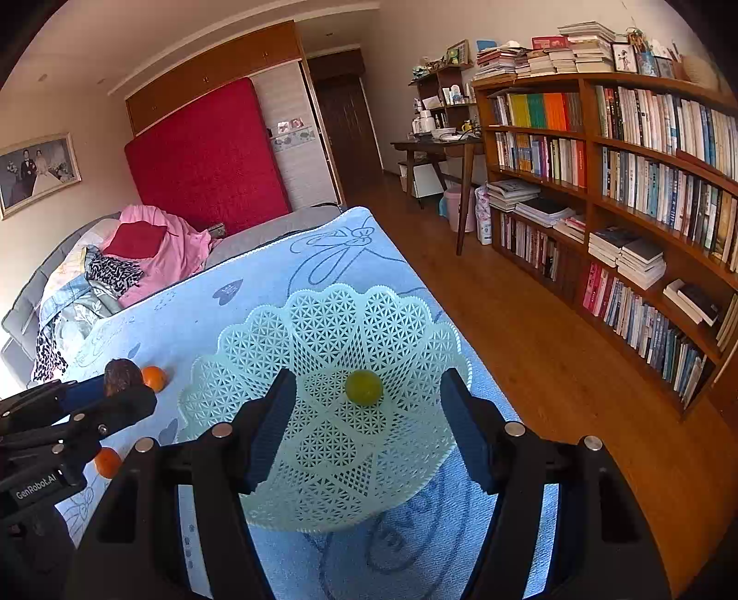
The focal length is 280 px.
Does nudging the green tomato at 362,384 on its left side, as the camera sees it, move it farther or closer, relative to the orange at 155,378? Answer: farther
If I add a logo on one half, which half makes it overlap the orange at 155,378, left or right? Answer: left
